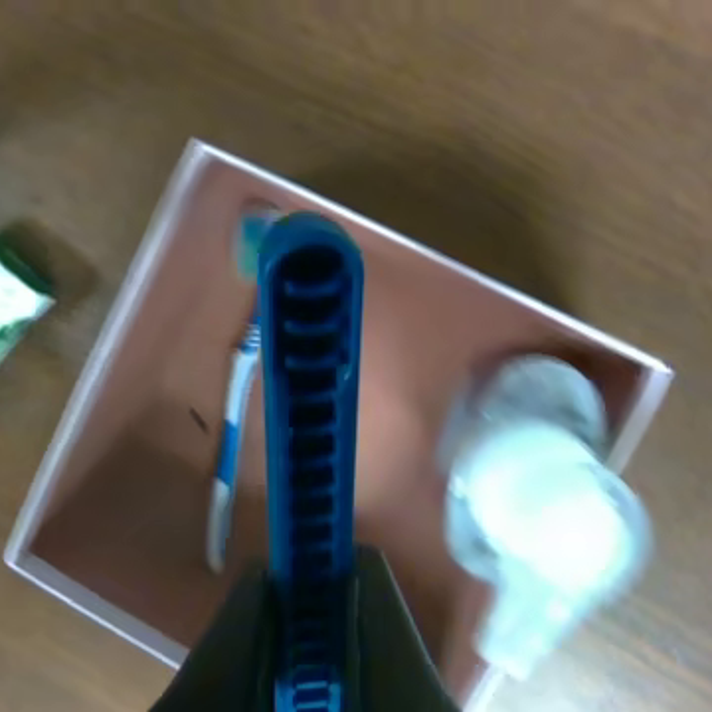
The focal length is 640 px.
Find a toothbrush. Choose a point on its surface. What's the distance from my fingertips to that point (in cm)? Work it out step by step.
Where the fingertips would meet: pixel (281, 590), depth ≈ 9.5 cm
Toothbrush: pixel (224, 463), depth ≈ 34.5 cm
Ahead = object depth − fingertip depth = 34.5 − 9.5 = 25.0 cm
Right of the fingertips ≈ -3.1 cm
Down from the fingertips ≈ 2.4 cm
Total distance = √(ahead² + right² + down²) = √(25.0² + (-3.1)² + 2.4²) = 25.3 cm
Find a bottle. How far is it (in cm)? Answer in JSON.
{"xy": [546, 523], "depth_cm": 16.0}
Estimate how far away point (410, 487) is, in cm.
33.1
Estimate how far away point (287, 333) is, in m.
0.069
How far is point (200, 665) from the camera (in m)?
0.063
